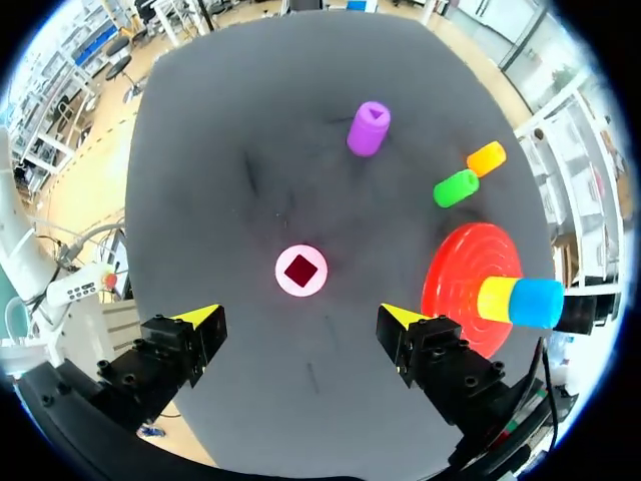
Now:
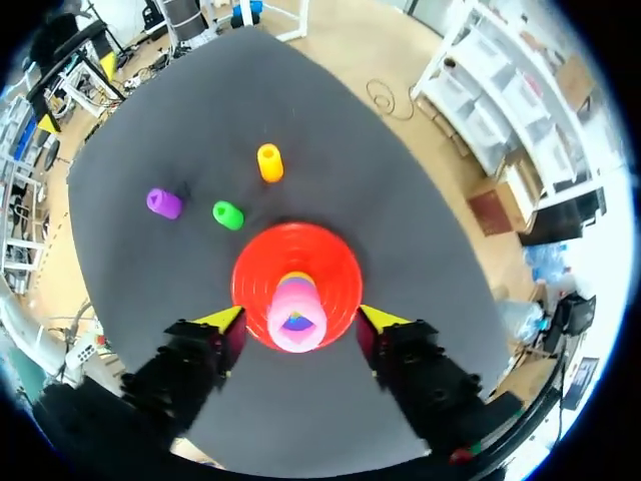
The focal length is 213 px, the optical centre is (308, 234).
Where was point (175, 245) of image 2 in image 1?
[357, 185]
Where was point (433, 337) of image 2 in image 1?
on the gripper
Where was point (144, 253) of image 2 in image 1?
[287, 174]
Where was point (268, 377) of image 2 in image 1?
[405, 396]
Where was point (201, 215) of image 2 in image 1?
[406, 166]
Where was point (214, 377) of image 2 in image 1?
on the gripper
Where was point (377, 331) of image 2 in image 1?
on the gripper
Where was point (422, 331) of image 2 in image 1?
on the gripper
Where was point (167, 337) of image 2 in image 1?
on the gripper
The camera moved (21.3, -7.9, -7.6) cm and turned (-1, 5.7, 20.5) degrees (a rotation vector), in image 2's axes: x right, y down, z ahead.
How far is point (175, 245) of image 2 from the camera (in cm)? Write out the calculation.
Same point in image 1: (357, 185)
Lens distortion: too large to triangulate
Depth by eye ≈ 28.1 cm
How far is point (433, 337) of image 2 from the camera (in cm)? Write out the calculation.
Same point in image 1: it moves with the camera, so can't triangulate
Depth by eye ≈ 7.3 cm
